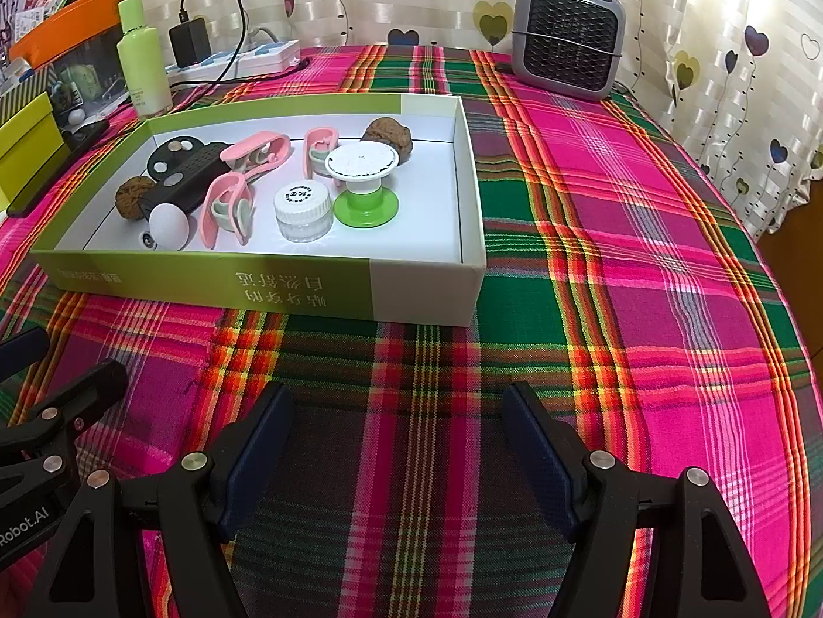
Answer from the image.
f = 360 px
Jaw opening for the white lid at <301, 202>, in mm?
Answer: 26 mm.
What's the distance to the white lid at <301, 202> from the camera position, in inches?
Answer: 6.2 in.
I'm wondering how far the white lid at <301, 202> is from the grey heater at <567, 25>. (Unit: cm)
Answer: 32.7 cm.
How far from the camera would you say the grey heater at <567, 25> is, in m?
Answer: 0.252 m.
